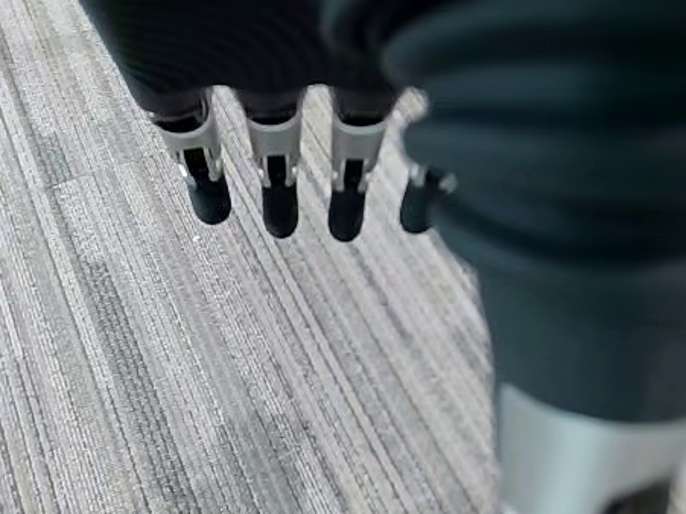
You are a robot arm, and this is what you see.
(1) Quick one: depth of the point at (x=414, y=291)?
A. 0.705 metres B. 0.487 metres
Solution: B
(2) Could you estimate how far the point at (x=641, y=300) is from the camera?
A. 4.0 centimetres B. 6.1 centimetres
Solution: B
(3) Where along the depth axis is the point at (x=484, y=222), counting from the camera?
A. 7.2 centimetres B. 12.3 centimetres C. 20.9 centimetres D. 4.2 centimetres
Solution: A
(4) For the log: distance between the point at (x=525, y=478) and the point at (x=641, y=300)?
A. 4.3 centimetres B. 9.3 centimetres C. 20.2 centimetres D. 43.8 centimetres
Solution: A
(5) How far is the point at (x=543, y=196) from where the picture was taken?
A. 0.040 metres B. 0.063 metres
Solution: B
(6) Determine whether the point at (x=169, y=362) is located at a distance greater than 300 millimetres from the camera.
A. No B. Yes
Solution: B
